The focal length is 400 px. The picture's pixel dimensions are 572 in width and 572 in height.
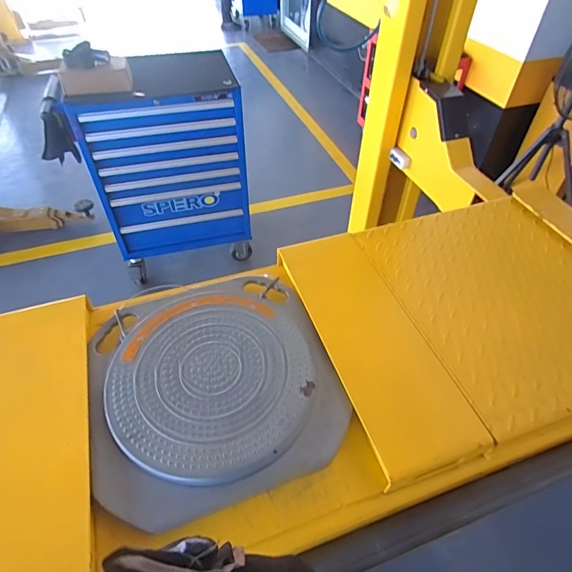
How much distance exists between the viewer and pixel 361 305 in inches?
30.45

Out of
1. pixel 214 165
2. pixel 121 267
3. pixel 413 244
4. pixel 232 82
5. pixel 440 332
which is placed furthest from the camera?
pixel 121 267

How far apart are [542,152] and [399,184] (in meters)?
1.460

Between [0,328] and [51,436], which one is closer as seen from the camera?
[51,436]

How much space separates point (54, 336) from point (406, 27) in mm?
1185

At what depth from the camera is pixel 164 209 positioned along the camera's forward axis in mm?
1983

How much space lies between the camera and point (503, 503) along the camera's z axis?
0.678 metres

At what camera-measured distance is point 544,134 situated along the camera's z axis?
2302 mm

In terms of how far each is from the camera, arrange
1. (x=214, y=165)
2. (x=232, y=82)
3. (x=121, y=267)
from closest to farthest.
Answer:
(x=232, y=82), (x=214, y=165), (x=121, y=267)

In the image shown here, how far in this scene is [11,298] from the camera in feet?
7.046

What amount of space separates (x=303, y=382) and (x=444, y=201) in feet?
2.869

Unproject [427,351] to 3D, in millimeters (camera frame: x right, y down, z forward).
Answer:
(246, 114, 690)

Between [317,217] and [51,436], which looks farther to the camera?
[317,217]

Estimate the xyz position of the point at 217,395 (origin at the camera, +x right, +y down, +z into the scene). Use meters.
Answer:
(-0.108, 0.173, 0.626)

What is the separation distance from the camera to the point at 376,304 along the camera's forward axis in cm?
76.8

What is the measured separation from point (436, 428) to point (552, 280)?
1.371 feet

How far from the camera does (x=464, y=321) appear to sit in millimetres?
730

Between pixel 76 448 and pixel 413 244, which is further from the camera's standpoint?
pixel 413 244

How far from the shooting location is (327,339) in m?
0.770

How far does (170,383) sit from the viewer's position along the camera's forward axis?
640 millimetres

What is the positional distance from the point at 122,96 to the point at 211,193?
1.842 ft

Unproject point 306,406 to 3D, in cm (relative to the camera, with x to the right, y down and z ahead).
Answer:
(3.2, 18.8, 62.2)

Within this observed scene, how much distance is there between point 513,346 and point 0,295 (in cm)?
245.1
